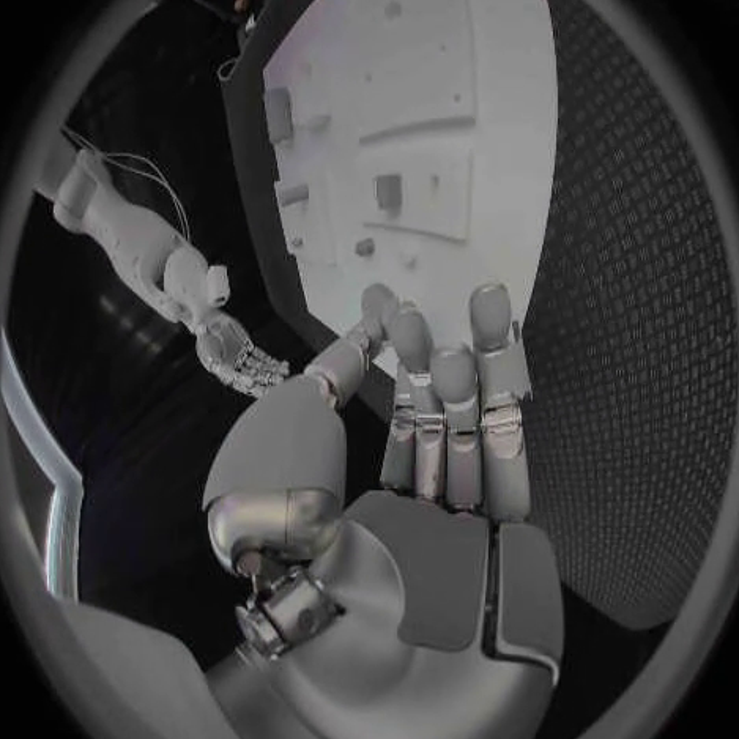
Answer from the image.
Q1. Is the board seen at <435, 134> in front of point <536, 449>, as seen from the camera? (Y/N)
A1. Y

